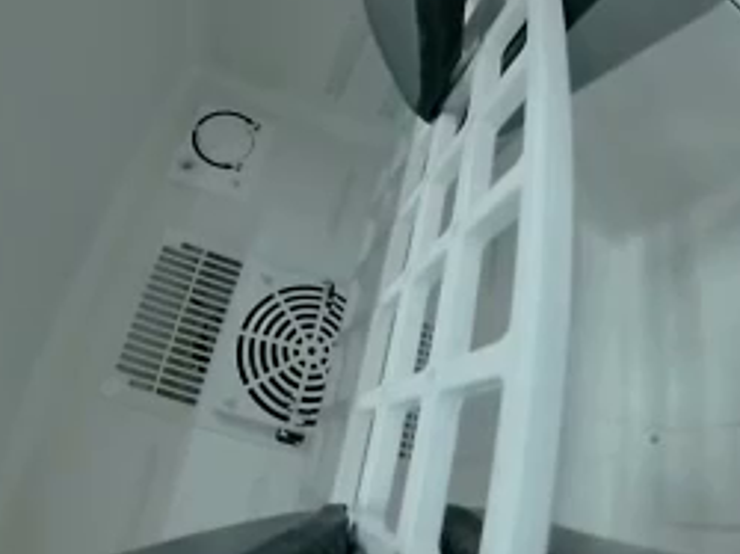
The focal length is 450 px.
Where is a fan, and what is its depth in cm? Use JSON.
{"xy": [294, 359], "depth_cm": 25.3}
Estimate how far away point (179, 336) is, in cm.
23.7
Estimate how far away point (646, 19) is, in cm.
9.0
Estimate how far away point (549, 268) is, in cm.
8.1
